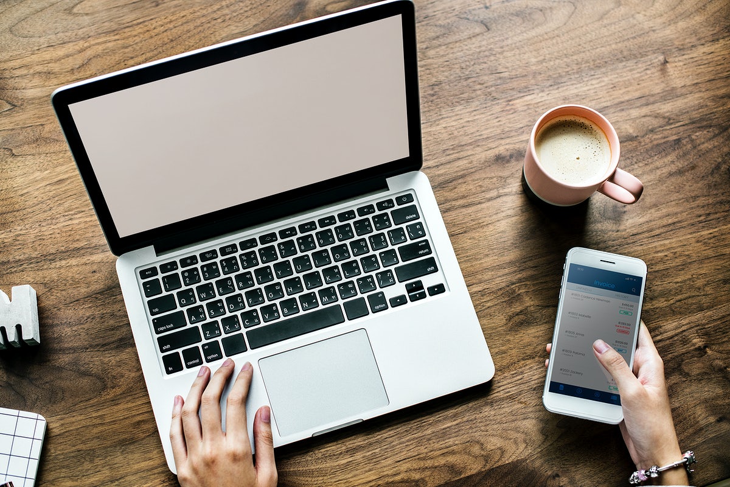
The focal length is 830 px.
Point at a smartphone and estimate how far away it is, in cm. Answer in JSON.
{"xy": [589, 321], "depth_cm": 76.1}
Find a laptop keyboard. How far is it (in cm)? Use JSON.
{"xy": [288, 282], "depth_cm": 75.2}
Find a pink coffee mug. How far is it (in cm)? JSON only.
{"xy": [585, 187], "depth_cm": 72.6}
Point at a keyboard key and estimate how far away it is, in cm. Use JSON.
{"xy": [295, 326], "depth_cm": 74.6}
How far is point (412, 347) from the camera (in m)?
0.749
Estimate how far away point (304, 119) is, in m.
0.717
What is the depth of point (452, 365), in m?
0.750
